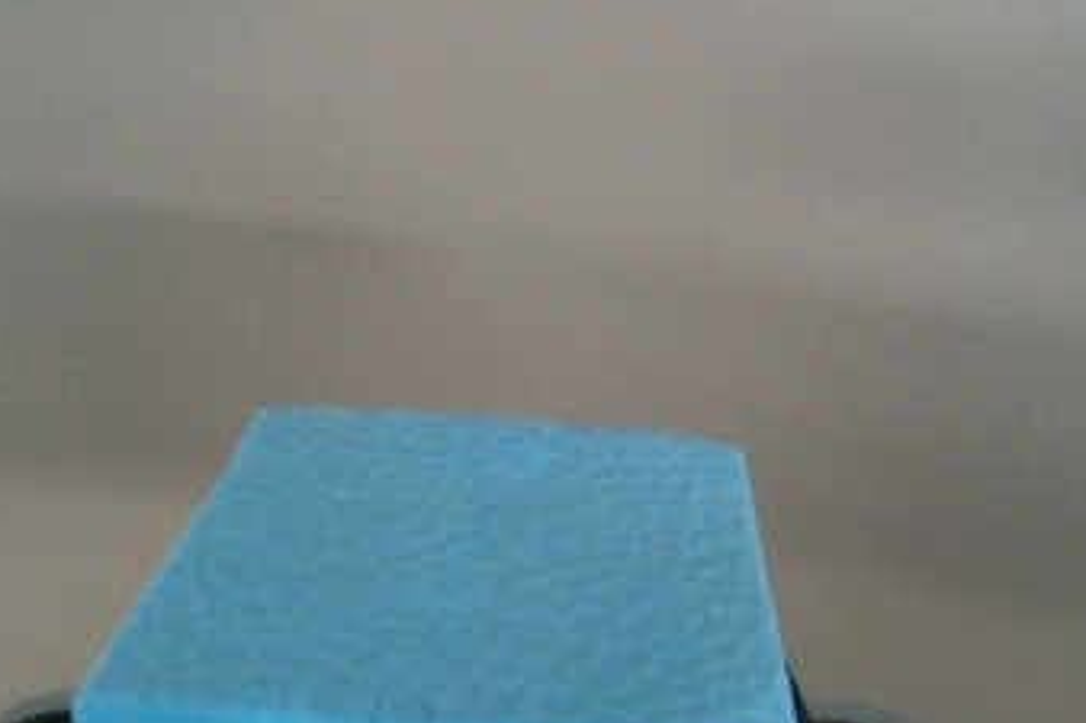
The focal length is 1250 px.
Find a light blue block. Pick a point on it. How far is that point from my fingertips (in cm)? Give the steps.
Where the fingertips would meet: at (481, 680), depth ≈ 16.4 cm
Light blue block: at (480, 631), depth ≈ 11.2 cm
Forward = object depth − fingertip depth = 11.2 − 16.4 = -5.2 cm
Right of the fingertips ≈ 0.3 cm
Down from the fingertips ≈ -2.4 cm
Distance = √(forward² + right² + down²) = √((-5.2)² + 0.3² + (-2.4)²) = 5.7 cm
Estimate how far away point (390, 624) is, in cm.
11.2
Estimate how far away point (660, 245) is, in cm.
28.9
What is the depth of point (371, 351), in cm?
29.7
